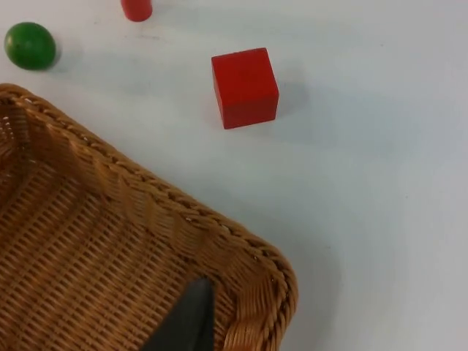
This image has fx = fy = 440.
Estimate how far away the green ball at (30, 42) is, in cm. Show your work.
Physical size ≈ 4.1 cm
Edges: (30, 23), (30, 69)
Size in pixels = 69 - 23 = 46 px
Depth = focal length × physical size / size in pixels = 440 × 4.1 / 46 = 39.2 cm
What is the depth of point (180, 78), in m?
0.433
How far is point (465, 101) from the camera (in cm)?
42.2
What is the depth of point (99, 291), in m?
0.352
